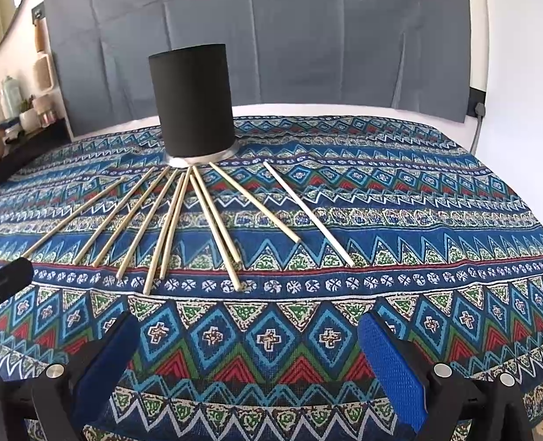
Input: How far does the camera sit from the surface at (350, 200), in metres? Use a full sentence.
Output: The surface at (350, 200) is at a depth of 0.273m.
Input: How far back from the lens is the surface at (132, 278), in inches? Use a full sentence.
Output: From the viewpoint of this photo, the surface at (132, 278) is 7.5in away.
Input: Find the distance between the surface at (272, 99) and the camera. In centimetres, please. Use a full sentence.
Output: The z-distance from the camera to the surface at (272, 99) is 62.2cm.
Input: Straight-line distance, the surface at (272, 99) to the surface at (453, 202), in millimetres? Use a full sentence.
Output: The 3D distance between the surface at (272, 99) and the surface at (453, 202) comes to 490mm.
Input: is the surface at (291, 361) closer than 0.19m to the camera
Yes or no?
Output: Yes.
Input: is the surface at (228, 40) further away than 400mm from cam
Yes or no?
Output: Yes.
